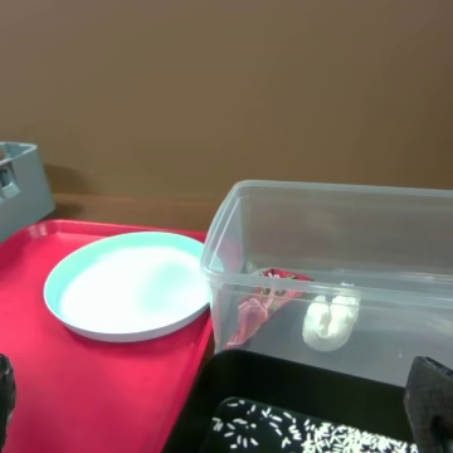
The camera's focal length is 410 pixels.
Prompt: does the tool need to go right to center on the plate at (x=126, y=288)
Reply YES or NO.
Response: NO

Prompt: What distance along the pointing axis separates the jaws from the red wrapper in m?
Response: around 0.162m

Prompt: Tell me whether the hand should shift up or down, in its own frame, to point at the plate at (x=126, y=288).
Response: down

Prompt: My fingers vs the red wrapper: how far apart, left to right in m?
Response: right by 0.039m

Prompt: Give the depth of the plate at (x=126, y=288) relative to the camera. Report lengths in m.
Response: around 0.439m

